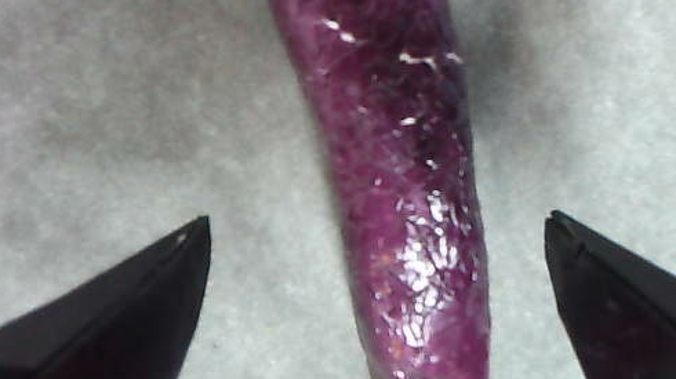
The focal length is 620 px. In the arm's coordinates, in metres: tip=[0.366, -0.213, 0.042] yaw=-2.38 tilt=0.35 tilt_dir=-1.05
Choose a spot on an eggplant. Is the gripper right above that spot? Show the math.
Eggplant: pixel (391, 148)
Where the gripper would land: (378, 234)
Error right in the image ≈ 0.002 m
Error up in the image ≈ 0.019 m
Image right, in the arm's axes = (cos(yaw), sin(yaw)) = (cos(-2.38), sin(-2.38)) = (-0.724, -0.690)
Image up, in the arm's axes = (-sin(yaw), cos(yaw)) = (0.690, -0.724)
Move = error right · image right + error up · image up = 0.002 · (-0.724, -0.690) + 0.019 · (0.690, -0.724) = (0.012, -0.015) m
Target = tip + move = (0.366, -0.213) + (0.012, -0.015) = (0.378, -0.228) m
Length of the move = √(0.012² + (-0.015)²) = 0.019 m
Lined up (within 0.02 m)? 0.019 < 0.02, so yes
